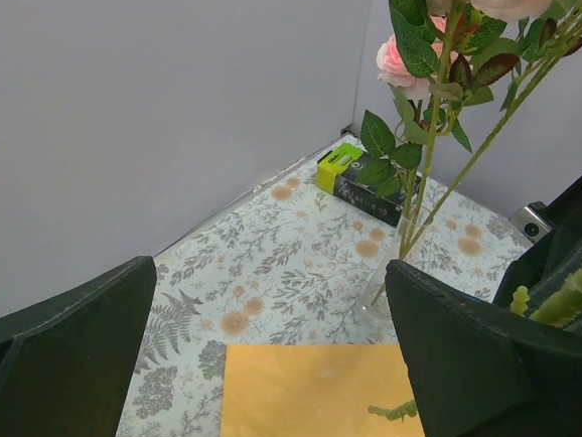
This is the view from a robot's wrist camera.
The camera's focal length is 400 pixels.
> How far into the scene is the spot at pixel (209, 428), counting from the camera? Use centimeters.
48.9 cm.
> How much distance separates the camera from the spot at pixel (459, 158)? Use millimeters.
798 mm.
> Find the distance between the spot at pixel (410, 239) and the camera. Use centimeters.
48.3 cm.
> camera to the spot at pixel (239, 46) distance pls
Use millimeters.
595 mm.
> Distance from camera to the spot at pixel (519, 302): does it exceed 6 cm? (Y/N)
Y.
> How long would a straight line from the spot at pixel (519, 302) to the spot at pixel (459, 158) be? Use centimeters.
74.7 cm.
